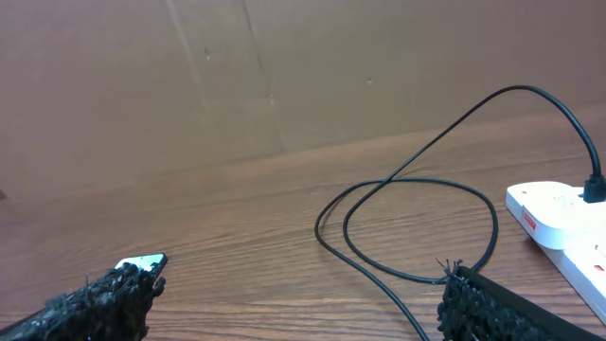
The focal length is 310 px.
[request] I'd like to know the distance between the point at (192, 200) and the strip located at (559, 223). Reply in plain English.
[reply] roughly 20.3 inches
[request] how far the point at (280, 229) from the point at (133, 206)
Reply in plain English.
[reply] Looks like 13.7 inches.
[request] I'd like to know which is nearer the camera: the strip located at (559, 223) or the point at (192, 200). Reply in plain English.
[reply] The strip located at (559, 223) is closer.
[request] Could you check which is nearer to the camera, the point at (265, 192) or the point at (512, 260)? Reply in plain English.
[reply] The point at (512, 260) is nearer the lens.
[request] Estimate how far from the lens the point at (220, 69) is. Reply in plain English.
[reply] It's 23.3 inches away.
[request] The point at (512, 260) from the point at (265, 192), distance? Reply in plain English.
[reply] Close to 13.8 inches.
[request] distance from the point at (52, 75) to the point at (220, 69)? Reply in plain English.
[reply] The distance is about 14.8 inches.
